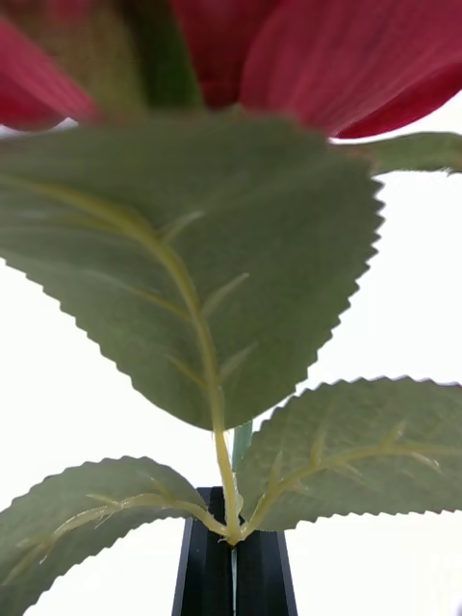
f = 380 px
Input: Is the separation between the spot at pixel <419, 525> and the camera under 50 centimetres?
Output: yep
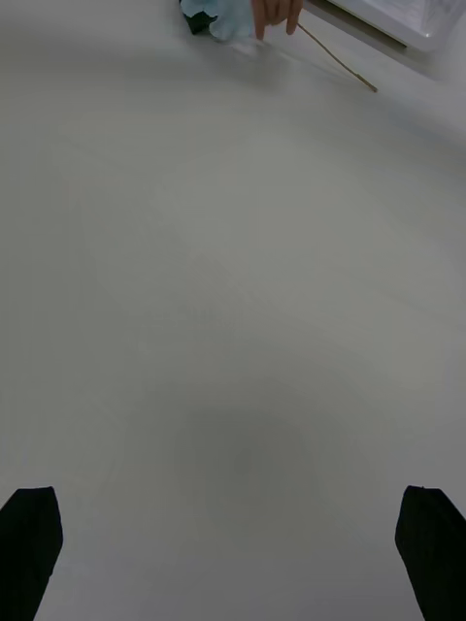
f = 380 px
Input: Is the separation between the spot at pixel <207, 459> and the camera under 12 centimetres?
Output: nope
